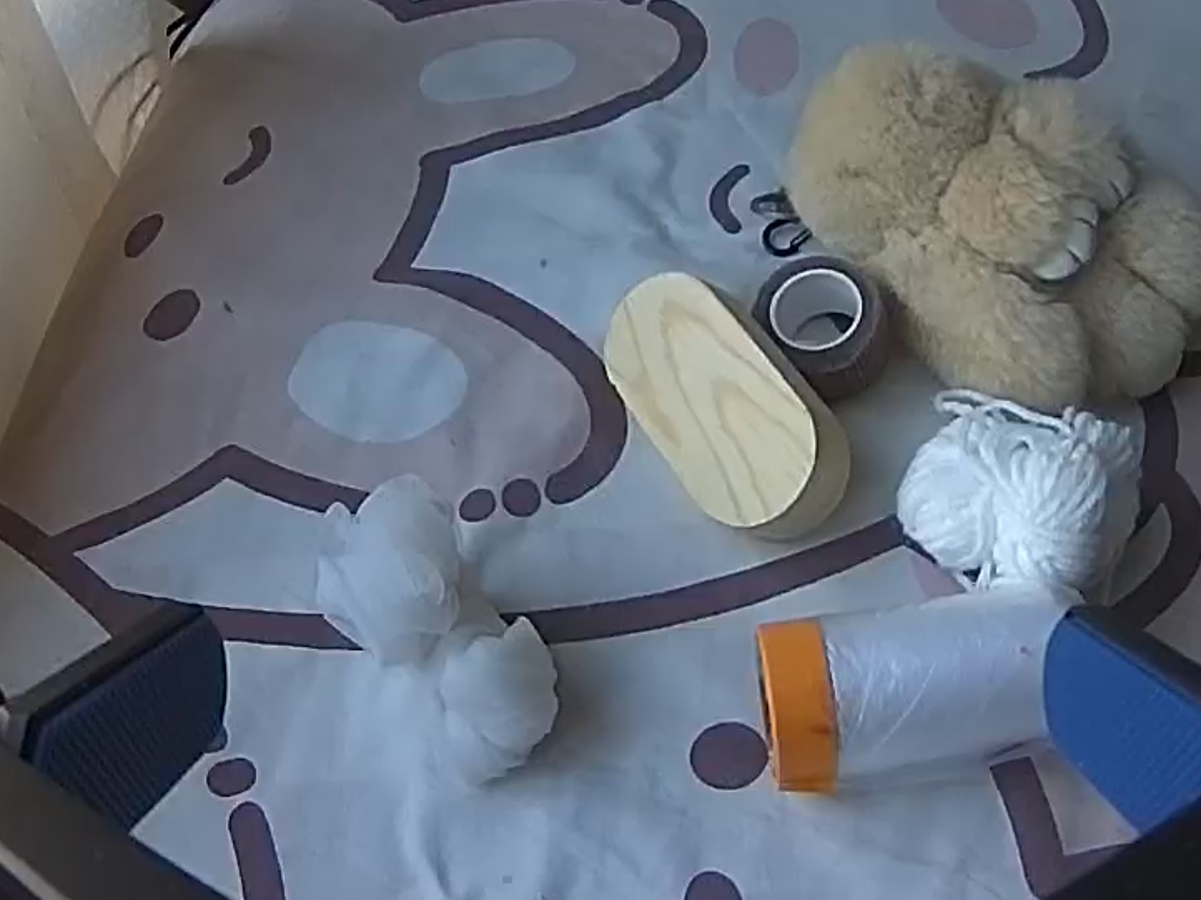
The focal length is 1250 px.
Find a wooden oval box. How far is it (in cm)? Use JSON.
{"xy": [726, 428], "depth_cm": 35.9}
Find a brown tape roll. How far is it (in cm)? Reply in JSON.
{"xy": [824, 323], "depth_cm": 39.0}
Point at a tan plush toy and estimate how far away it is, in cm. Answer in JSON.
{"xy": [1005, 220], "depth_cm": 36.2}
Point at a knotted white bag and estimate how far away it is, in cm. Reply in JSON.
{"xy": [439, 619], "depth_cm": 31.2}
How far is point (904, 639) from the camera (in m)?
0.300
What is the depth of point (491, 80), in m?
0.511
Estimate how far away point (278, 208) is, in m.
0.472
